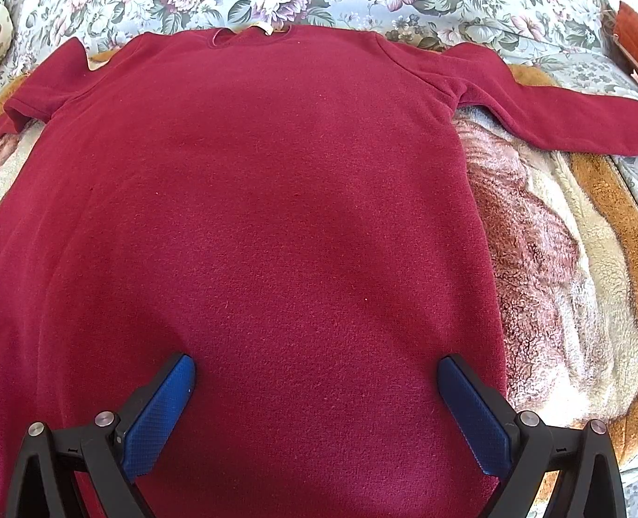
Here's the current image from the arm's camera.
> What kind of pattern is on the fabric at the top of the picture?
A floral print with leaves
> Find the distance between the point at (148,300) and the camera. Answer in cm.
10.4 cm
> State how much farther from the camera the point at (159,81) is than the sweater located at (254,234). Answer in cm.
6.7 cm
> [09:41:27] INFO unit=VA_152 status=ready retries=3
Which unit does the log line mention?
VA_152
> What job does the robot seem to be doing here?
Probably folding or laying out clothing
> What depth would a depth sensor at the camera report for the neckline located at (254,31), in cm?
26.1 cm
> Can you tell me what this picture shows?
A dark red long-sleeved sweater is spread out over a fuzzy blanket and flowered fabric, with two black gripper jaws with blue pads in front of it.
